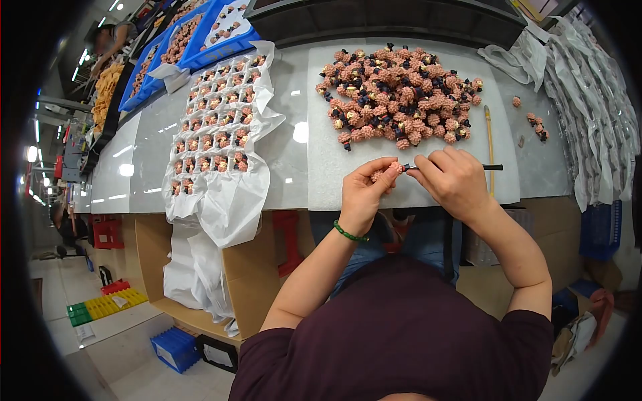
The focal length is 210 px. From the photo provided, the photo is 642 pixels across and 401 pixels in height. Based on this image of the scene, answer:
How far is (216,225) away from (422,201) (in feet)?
1.173

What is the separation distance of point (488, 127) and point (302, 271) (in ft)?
1.344

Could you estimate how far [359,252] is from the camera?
48.9 cm

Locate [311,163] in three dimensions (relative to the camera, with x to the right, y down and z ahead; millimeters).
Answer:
(-39, -61, 337)

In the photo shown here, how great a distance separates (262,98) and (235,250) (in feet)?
1.130

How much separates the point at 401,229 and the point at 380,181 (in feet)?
2.289

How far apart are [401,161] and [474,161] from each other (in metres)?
0.133

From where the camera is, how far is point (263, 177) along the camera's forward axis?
0.324m

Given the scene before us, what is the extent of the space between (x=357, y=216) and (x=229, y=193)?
0.712 ft

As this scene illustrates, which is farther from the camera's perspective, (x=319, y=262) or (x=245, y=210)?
(x=245, y=210)

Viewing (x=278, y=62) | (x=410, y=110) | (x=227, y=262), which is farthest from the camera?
(x=227, y=262)

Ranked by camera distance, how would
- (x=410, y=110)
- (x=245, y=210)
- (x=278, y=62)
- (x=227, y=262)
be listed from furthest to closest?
(x=227, y=262), (x=278, y=62), (x=245, y=210), (x=410, y=110)

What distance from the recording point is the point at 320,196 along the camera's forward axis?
0.334 m

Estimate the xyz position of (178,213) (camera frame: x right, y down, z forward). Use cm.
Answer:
(-32.0, 2.8, 33.1)

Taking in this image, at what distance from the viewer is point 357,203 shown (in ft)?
0.863

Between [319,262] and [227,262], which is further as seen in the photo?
[227,262]

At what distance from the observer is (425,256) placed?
454mm

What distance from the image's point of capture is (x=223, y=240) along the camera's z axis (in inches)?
12.61

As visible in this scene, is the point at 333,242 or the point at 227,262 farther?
the point at 227,262

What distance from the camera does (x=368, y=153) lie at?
325mm

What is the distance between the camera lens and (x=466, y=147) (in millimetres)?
297

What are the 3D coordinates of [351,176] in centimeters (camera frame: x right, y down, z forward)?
(2.2, -3.2, 28.2)

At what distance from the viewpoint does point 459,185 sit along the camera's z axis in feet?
0.641
